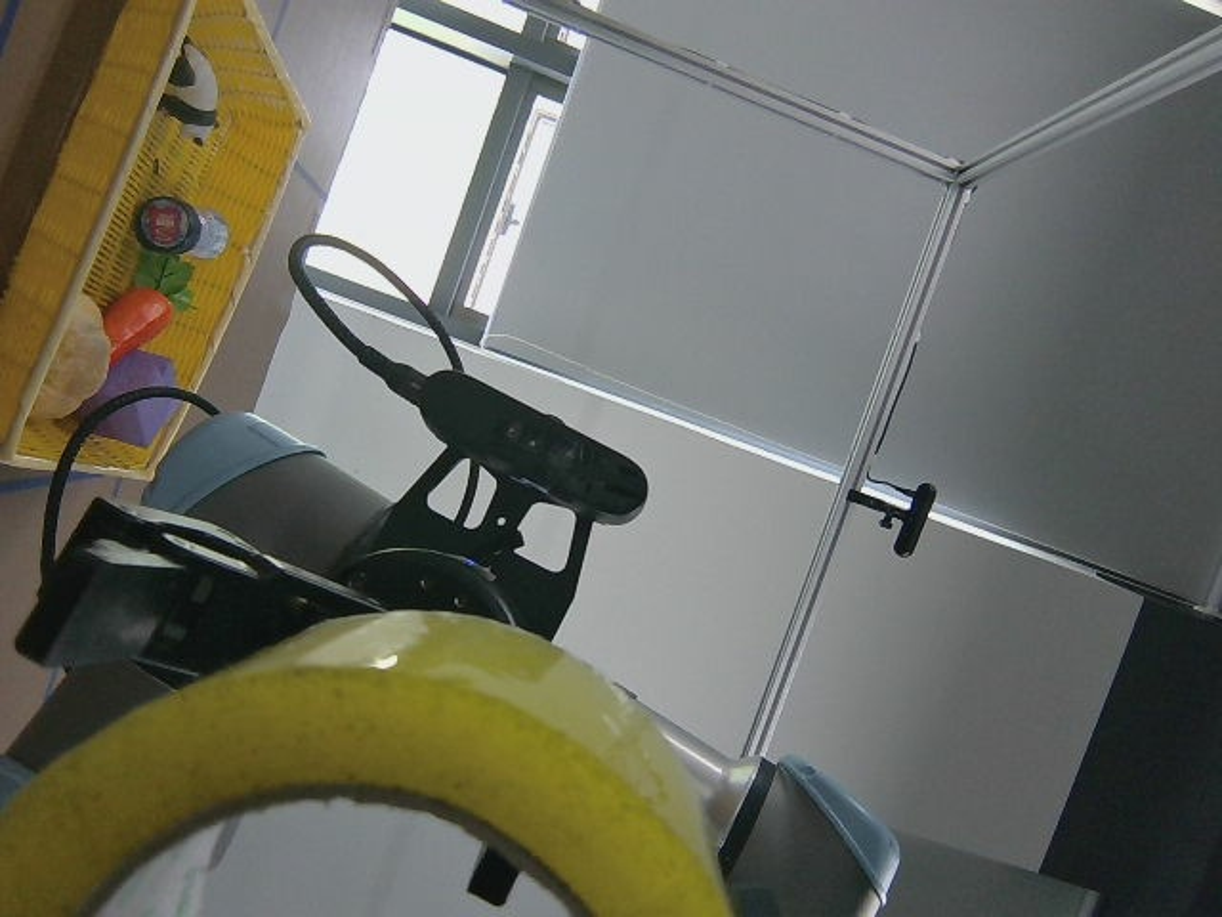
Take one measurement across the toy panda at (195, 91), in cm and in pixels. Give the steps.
True size ≈ 6.0 cm
Edges: (181, 130), (207, 60)
Apparent size = √((207 − 181)² + (130 − 60)²) = 75 px
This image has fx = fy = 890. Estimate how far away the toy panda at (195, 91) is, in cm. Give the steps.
Depth = focal length × true size / apparent size = 890 × 6.0 / 75 = 71.2 cm
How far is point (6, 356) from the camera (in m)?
0.608
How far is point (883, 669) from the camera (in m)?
2.672
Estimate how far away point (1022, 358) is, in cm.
276.2
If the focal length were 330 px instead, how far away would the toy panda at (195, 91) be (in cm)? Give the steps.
Depth = focal length × true size / apparent size = 330 × 6.0 / 75 = 26.4 cm
